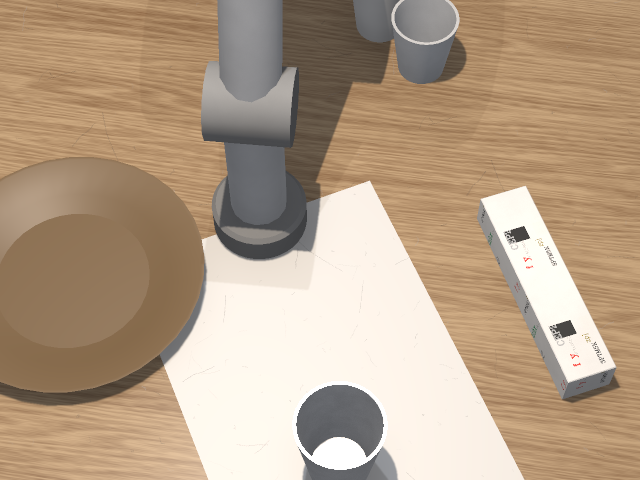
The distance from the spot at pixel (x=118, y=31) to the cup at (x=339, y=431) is 0.5 m.
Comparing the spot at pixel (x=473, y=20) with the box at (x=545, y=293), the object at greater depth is the spot at pixel (x=473, y=20).
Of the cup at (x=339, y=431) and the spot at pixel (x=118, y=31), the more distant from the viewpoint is the spot at pixel (x=118, y=31).
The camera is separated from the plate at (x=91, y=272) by 1.2 m.
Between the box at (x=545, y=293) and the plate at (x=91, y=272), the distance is 0.4 m.
